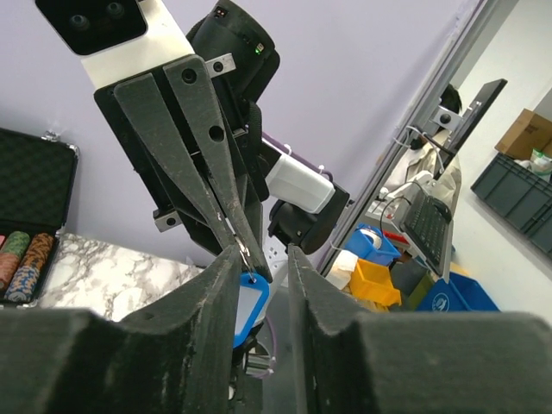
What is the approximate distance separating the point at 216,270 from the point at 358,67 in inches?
28.53

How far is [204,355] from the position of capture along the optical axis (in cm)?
7.9

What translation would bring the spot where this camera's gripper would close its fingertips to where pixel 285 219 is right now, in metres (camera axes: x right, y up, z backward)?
(0.017, 0.005, -0.408)

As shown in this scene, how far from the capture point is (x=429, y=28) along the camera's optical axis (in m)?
0.697

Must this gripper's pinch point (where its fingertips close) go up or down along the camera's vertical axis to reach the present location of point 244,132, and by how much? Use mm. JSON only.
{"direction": "up", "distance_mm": 69}

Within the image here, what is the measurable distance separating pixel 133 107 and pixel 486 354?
182 mm

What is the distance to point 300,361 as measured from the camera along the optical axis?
0.243 ft

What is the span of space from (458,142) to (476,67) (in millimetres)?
2927

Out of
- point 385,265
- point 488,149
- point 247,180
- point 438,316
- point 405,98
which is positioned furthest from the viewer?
point 488,149

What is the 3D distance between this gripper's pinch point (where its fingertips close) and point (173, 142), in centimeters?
7.8

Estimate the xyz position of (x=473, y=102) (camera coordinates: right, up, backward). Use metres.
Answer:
(0.426, 0.238, -0.732)

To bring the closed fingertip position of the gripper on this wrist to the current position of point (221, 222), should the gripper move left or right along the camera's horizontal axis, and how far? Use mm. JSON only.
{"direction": "left", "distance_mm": 22}

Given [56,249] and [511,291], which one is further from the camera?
[511,291]

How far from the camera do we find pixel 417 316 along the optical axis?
0.109 ft

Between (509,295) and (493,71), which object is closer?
(509,295)

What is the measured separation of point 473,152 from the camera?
2.774 m

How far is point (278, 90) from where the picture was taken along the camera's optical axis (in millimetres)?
738

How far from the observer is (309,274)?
0.350 ft

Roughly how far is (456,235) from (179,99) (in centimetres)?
299.9

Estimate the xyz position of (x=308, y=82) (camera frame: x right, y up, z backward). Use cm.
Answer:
(6.6, 28.1, -73.6)

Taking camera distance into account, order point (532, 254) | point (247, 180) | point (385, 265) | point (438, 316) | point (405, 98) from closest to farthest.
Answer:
point (438, 316), point (247, 180), point (405, 98), point (385, 265), point (532, 254)

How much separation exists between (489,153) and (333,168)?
2.363 meters

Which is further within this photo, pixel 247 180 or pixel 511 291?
pixel 511 291

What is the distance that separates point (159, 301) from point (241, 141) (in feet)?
0.472

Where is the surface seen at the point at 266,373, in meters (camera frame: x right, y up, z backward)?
(-0.025, -0.358, -0.743)

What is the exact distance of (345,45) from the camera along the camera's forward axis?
2.298 feet

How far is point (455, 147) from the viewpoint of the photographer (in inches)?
25.60
